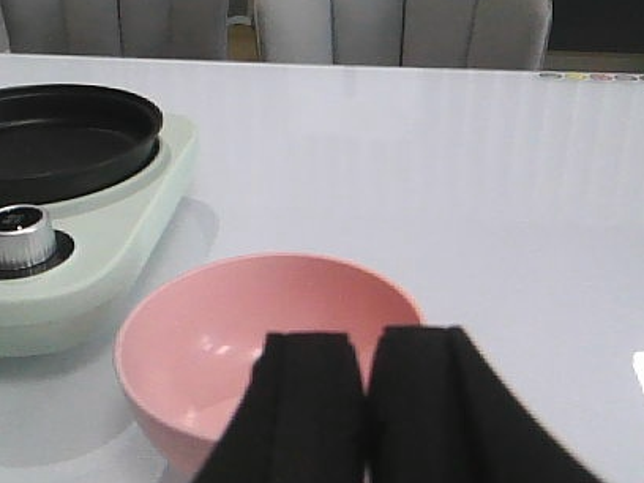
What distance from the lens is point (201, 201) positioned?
577mm

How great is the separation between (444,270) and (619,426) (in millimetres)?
154

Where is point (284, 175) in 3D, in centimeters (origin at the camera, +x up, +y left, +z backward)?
(5.2, 3.0, -61.9)

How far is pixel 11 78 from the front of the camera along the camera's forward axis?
2.737 ft

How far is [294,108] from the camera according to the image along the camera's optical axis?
762 millimetres

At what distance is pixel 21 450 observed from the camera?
0.363 metres

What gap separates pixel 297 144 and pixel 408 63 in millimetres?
707

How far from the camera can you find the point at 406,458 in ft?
0.289

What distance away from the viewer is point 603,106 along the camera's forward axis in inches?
30.59

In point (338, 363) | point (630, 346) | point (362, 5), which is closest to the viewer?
point (338, 363)

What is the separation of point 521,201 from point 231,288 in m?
0.286

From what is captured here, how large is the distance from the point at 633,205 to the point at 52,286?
1.378ft

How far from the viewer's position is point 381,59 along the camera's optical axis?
1332 mm

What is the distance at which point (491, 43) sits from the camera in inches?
48.38

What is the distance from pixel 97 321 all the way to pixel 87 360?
3.5cm

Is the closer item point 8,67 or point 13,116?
point 13,116

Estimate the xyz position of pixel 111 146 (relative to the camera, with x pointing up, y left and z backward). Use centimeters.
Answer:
(6.4, 14.2, -52.5)

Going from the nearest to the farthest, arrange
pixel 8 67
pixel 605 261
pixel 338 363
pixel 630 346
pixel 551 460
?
pixel 551 460 < pixel 338 363 < pixel 630 346 < pixel 605 261 < pixel 8 67

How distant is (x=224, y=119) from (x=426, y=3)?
68.1 cm

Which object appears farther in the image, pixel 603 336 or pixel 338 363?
pixel 603 336

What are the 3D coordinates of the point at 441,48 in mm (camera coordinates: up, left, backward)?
(328, -202, -1293)

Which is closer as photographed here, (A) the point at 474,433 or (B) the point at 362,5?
(A) the point at 474,433

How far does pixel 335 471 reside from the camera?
8.4 centimetres
